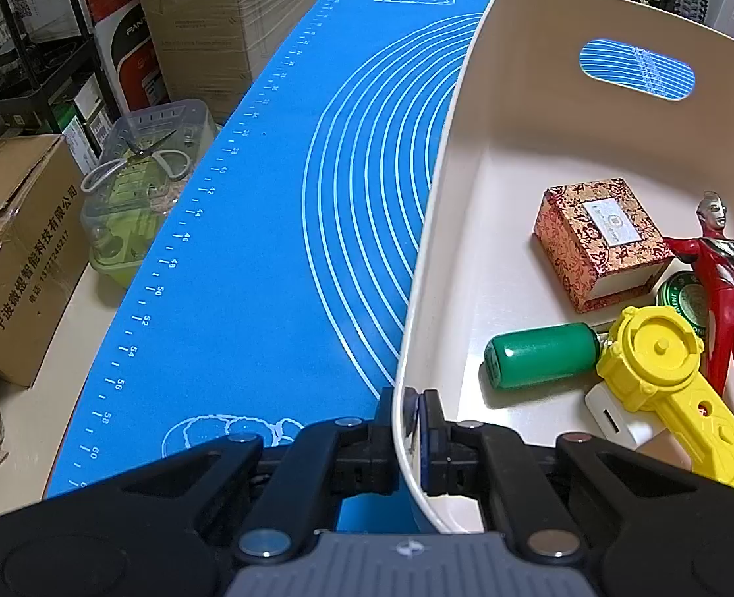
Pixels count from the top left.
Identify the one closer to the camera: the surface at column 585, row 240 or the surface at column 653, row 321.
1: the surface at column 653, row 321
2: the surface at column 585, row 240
1
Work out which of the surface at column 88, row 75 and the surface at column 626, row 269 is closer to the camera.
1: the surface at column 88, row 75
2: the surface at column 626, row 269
2
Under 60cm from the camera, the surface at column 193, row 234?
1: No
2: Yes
2
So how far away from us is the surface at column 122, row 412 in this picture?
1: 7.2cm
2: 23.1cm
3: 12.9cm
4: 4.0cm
2
